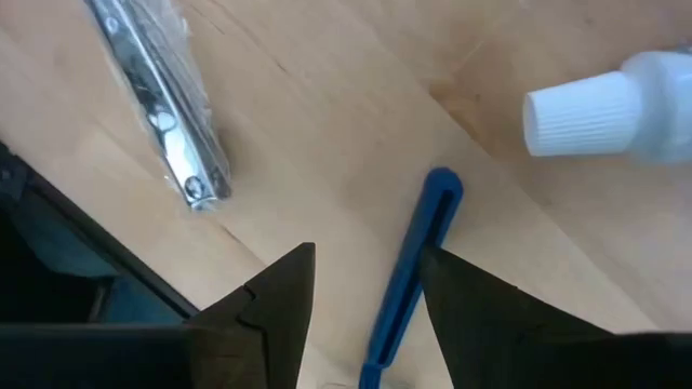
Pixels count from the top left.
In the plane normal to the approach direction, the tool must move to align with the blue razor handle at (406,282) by 0.5 in to the right and 0.7 in down.
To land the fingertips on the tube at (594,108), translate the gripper 1.7 in to the right, 1.8 in up and 0.7 in back.
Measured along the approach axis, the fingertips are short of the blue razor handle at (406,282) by 0.4 in.
